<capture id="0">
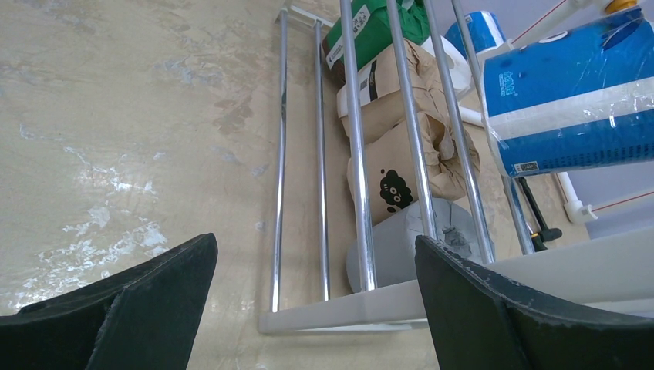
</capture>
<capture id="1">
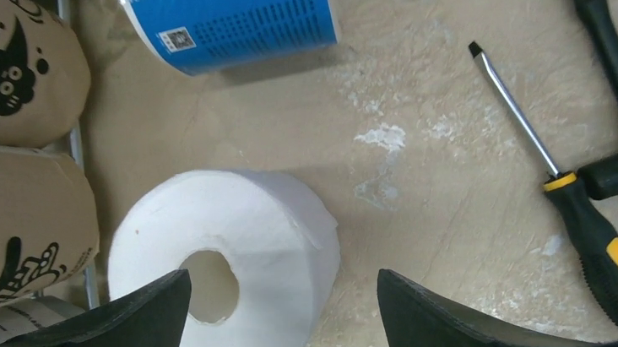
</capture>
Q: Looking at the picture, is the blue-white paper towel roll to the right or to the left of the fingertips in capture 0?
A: right
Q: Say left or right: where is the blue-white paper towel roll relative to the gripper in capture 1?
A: left
